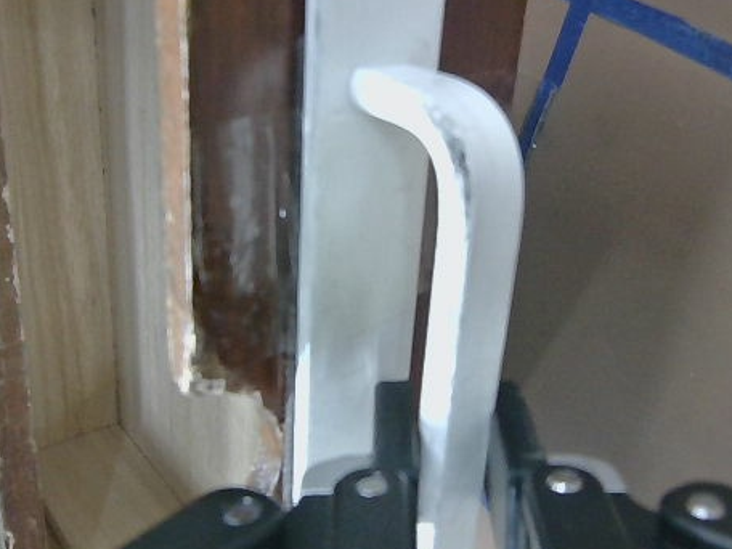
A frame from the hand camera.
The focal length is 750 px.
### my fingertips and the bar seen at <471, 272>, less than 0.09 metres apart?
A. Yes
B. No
A

